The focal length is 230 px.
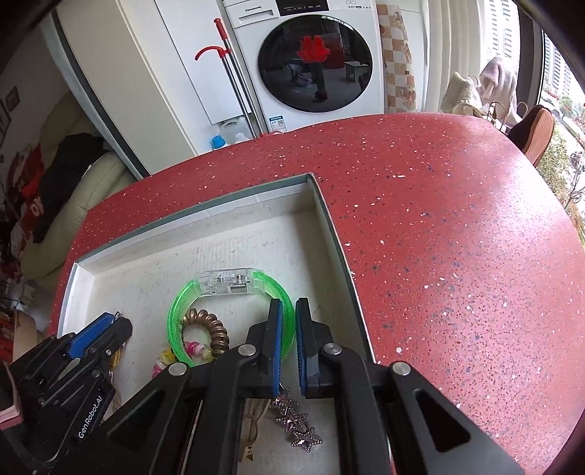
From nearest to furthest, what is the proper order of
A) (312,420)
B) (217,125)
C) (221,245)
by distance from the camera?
1. (312,420)
2. (221,245)
3. (217,125)

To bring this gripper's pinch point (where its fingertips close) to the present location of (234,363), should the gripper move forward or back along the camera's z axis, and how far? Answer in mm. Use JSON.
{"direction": "back", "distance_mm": 59}

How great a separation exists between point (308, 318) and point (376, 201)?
12.0 cm

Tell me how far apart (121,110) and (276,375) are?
960 millimetres

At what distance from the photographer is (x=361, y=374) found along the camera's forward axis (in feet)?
0.21

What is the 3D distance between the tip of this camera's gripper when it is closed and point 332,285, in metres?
0.03

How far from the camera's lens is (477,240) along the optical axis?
13.1 cm

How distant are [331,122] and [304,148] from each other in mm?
67

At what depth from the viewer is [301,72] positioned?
74.2 cm

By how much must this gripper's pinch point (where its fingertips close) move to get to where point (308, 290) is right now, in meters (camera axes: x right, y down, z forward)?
(0.013, -0.010, 0.013)

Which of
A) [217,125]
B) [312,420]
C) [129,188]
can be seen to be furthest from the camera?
[217,125]

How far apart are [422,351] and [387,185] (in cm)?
13.8

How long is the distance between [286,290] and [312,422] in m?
0.09

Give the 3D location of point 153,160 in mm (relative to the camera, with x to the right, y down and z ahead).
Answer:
(-565, -379, 778)

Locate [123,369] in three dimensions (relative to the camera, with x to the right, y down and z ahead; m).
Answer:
(-0.140, 0.104, 0.135)

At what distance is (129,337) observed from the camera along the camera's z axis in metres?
0.15

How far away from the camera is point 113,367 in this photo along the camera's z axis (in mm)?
135

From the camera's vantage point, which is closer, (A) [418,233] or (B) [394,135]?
(A) [418,233]

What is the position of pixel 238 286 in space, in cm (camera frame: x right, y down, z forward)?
(-3.1, 2.4, 14.6)

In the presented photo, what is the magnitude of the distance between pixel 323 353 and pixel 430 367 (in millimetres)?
83

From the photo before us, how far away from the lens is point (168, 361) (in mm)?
127

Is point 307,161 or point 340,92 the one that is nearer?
point 307,161

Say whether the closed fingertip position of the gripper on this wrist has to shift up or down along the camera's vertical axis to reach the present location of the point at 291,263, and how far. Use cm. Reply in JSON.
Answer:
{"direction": "up", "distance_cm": 2.7}

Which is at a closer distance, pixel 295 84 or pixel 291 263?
pixel 291 263

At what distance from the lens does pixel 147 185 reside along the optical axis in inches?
11.30

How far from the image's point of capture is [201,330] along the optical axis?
13.9cm

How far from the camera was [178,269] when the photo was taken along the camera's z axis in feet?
0.58
